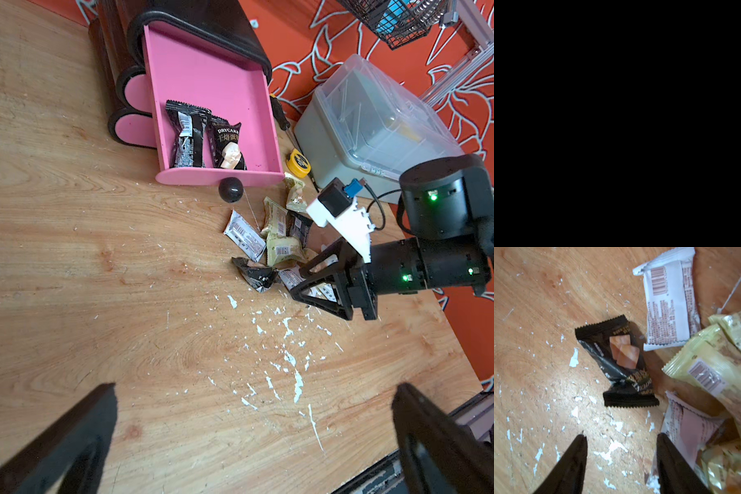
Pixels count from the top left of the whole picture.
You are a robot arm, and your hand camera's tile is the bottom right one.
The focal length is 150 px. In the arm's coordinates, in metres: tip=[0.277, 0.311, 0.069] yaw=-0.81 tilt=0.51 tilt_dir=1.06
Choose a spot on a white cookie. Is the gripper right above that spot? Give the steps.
White cookie: at (687, 428)
Where the gripper would land: (630, 413)
Error right in the image ≈ 0.046 m
Error up in the image ≈ 0.000 m
Image right, in the arm's axes = (cos(yaw), sin(yaw)) = (cos(-0.81), sin(-0.81)) = (0.689, -0.724)
Image up, in the arm's axes = (-sin(yaw), cos(yaw)) = (0.724, 0.689)
Move = error right × image right + error up × image up = 0.046 × (0.689, -0.724) + 0.000 × (0.724, 0.689) = (0.032, -0.033) m
Goal = tip + move = (0.277, 0.311) + (0.032, -0.033) = (0.309, 0.278) m
Distance to move = √(0.032² + (-0.033)²) = 0.046 m
Lined up (within 0.02 m)? 0.046 ≥ 0.02, so no
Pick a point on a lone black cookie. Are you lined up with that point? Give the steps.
Lone black cookie: at (619, 365)
Where the gripper would land: (630, 413)
Error right in the image ≈ -0.005 m
Error up in the image ≈ 0.045 m
Image right, in the arm's axes = (cos(yaw), sin(yaw)) = (cos(-0.81), sin(-0.81)) = (0.689, -0.724)
Image up, in the arm's axes = (-sin(yaw), cos(yaw)) = (0.724, 0.689)
Move = error right × image right + error up × image up = -0.005 × (0.689, -0.724) + 0.045 × (0.724, 0.689) = (0.029, 0.035) m
Goal = tip + move = (0.277, 0.311) + (0.029, 0.035) = (0.306, 0.346) m
Distance to move = √(0.029² + 0.035²) = 0.045 m
Lined up (within 0.02 m)? 0.045 ≥ 0.02, so no
